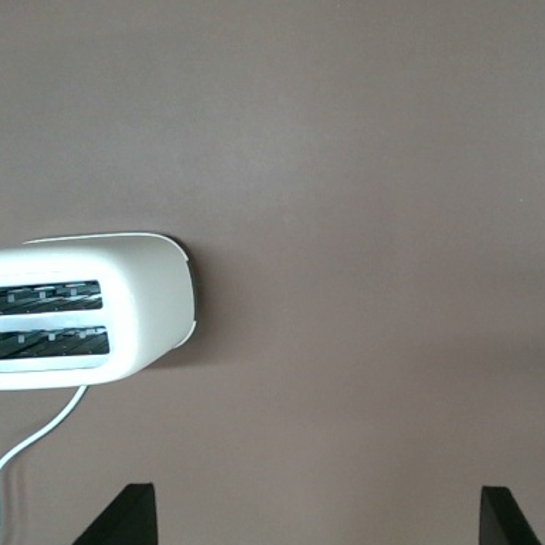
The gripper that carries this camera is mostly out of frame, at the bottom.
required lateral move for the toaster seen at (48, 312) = Left
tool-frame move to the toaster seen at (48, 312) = 0.266 m left; 0.031 m up; 0.336 m forward
